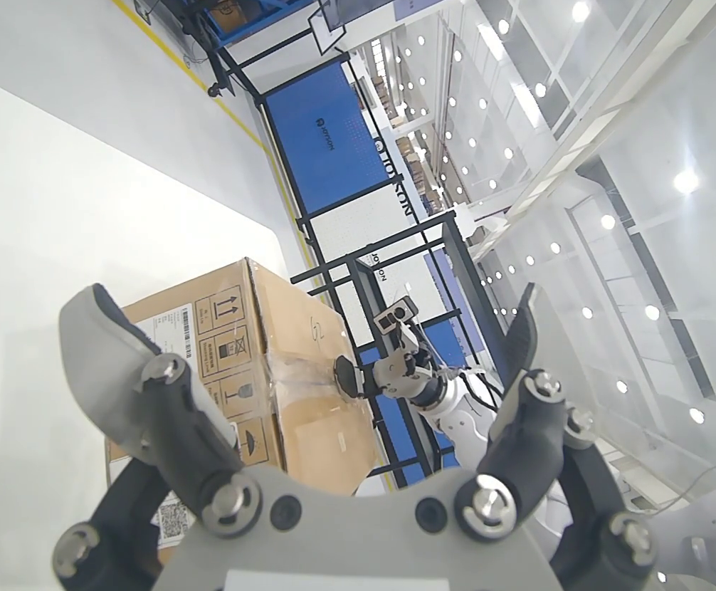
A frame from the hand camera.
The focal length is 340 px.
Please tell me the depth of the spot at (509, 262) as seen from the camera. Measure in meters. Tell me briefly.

In camera coordinates, the spot at (509, 262) has a depth of 6.08 meters.

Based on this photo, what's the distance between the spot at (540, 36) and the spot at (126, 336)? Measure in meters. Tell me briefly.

A string stretched from the spot at (540, 36) to the spot at (126, 336) would measure 5.54 meters.

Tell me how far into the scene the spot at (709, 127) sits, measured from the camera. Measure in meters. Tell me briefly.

In this image, the depth of the spot at (709, 127) is roughly 3.28 meters.

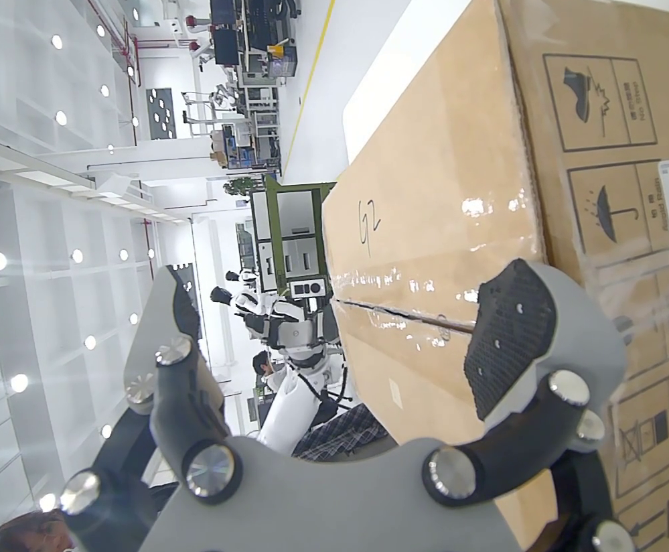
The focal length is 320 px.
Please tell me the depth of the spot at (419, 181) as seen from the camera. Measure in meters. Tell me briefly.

In camera coordinates, the spot at (419, 181) has a depth of 0.14 meters.

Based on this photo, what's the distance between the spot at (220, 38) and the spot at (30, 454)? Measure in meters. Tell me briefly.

A string stretched from the spot at (220, 38) to the spot at (30, 454) would measure 5.72 meters.

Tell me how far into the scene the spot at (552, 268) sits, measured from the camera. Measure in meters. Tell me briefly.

In this image, the depth of the spot at (552, 268) is roughly 0.08 meters.

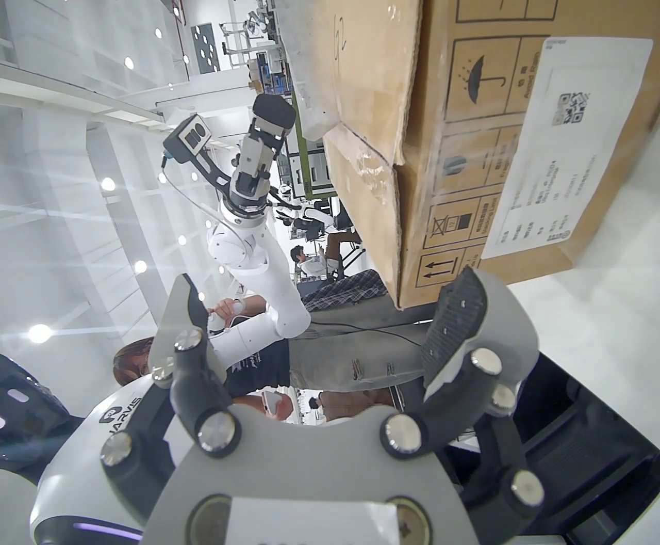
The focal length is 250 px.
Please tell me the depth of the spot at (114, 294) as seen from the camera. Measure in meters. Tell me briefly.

In camera coordinates, the spot at (114, 294) has a depth of 4.22 meters.

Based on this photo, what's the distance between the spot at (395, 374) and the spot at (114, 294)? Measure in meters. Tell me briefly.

A string stretched from the spot at (395, 374) to the spot at (114, 294) would measure 5.15 meters.

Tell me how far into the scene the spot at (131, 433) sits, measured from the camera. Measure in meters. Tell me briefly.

In this image, the depth of the spot at (131, 433) is roughly 0.06 meters.

